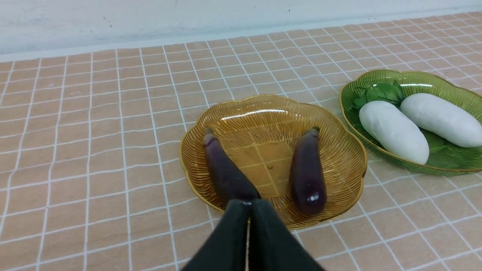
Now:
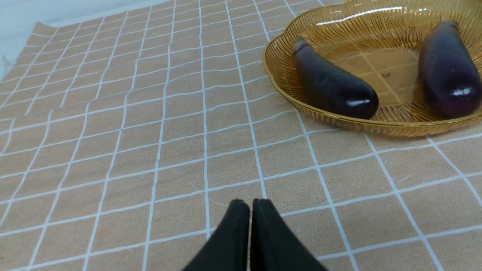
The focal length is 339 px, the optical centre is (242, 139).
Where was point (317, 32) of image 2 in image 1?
[223, 123]
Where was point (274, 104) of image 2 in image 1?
[187, 188]
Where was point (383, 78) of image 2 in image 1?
[267, 170]
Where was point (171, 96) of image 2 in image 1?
[95, 173]
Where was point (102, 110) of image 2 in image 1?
[25, 184]
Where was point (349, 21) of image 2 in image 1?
[248, 116]
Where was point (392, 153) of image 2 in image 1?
hidden
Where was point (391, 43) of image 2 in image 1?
[275, 136]
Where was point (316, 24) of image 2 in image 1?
[222, 117]
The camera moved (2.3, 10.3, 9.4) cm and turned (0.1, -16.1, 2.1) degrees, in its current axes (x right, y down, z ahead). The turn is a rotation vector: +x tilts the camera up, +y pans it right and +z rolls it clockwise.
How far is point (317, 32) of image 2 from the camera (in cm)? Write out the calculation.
Same point in image 1: (223, 123)
Lens distortion: small
Corrected for the turn = (223, 123) rotated by (-0.1, 16.1, -2.1) degrees = (319, 122)
Shift in y = 122 − 32 = 90 px
Pixels from centre = 122 − 139 = -17 px
Depth = (focal length × move down − pixels from centre × move ahead) / shift = (339 × 10.3 − (-17) × 9.4) / 90 = (3491.7 − (-159.8)) / 90 = 3651.5 / 90 = 40.6 cm
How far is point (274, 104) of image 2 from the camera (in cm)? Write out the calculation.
Same point in image 1: (187, 188)
Lens distortion: small
Corrected for the turn = (187, 188) rotated by (-0.1, 16.1, -2.1) degrees = (285, 189)
Shift in y = 189 − 104 = 85 px
Pixels from centre = 189 − 139 = 50 px
Depth = (focal length × move down − pixels from centre × move ahead) / shift = (339 × 10.3 − 50 × 9.4) / 85 = (3491.7 − 470) / 85 = 3021.7 / 85 = 35.5 cm
